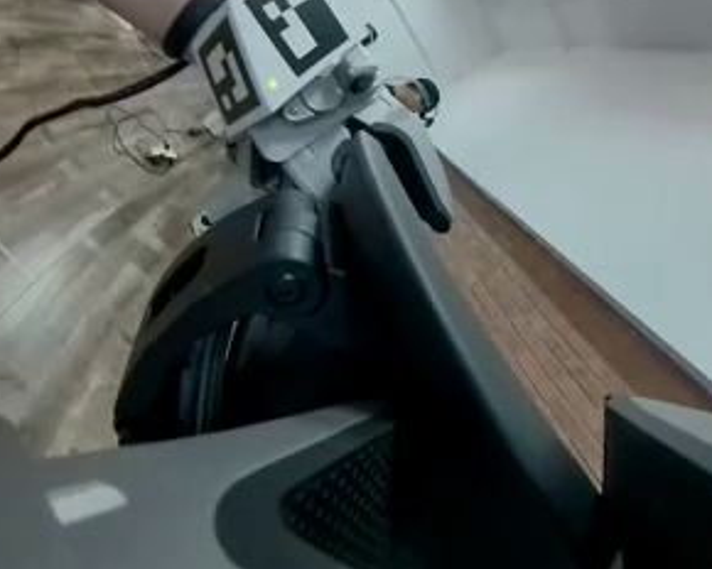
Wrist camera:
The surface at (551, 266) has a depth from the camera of 135.4 centimeters.
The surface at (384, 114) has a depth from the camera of 26.0 centimeters.
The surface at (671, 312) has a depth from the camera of 77.8 centimeters.
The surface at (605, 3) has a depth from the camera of 173.9 centimeters.
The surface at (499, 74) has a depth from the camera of 323.6 centimeters.
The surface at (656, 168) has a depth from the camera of 108.0 centimeters.
